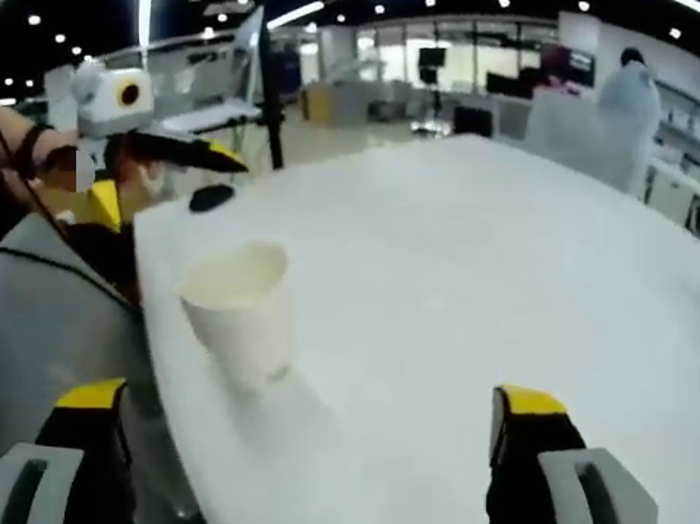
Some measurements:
length of the white paper cup at (x=239, y=309):
9 cm.
